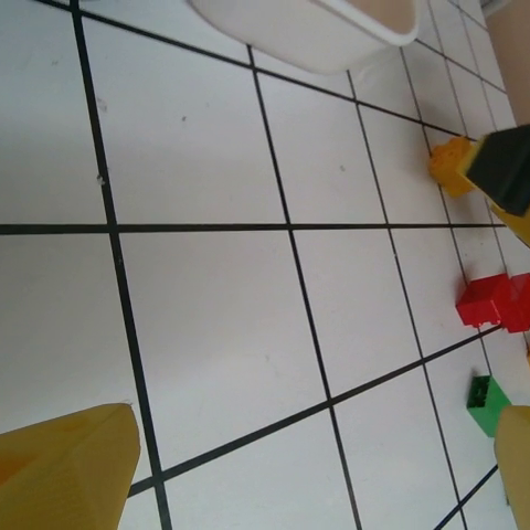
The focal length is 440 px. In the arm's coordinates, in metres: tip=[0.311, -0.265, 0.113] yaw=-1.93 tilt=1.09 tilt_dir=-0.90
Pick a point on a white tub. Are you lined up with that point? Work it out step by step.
White tub: pixel (318, 35)
Going straight down, the gripper lands at: (121, 435)
Error right in the picture ≈ 0.057 m
Error up in the picture ≈ 0.217 m
Picture right, in the arm's axes = (cos(yaw), sin(yaw)) = (cos(-1.93), sin(-1.93)) = (-0.352, -0.936)
Picture up, in the arm's axes = (-sin(yaw), cos(yaw)) = (0.936, -0.352)
Move = error right × picture right + error up × picture up = 0.057 × (-0.352, -0.936) + 0.217 × (0.936, -0.352) = (0.183, -0.130) m
Target = tip + move = (0.311, -0.265) + (0.183, -0.130) = (0.494, -0.395) m
Distance to move = √(0.183² + (-0.130)²) = 0.224 m
Lined up (within 0.02 m)? 0.224 ≥ 0.02, so no
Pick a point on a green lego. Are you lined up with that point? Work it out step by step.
Green lego: pixel (487, 400)
Going straight down, the gripper lands at: (121, 435)
Error right in the picture ≈ 0.270 m
Error up in the picture ≈ 0.032 m
Picture right, in the arm's axes = (cos(yaw), sin(yaw)) = (cos(-1.93), sin(-1.93)) = (-0.352, -0.936)
Picture up, in the arm's axes = (-sin(yaw), cos(yaw)) = (0.936, -0.352)
Move = error right × picture right + error up × picture up = 0.270 × (-0.352, -0.936) + 0.032 × (0.936, -0.352) = (-0.065, -0.264) m
Target = tip + move = (0.311, -0.265) + (-0.065, -0.264) = (0.246, -0.529) m
Distance to move = √((-0.065)² + (-0.264)²) = 0.272 m
Lined up (within 0.02 m)? 0.272 ≥ 0.02, so no
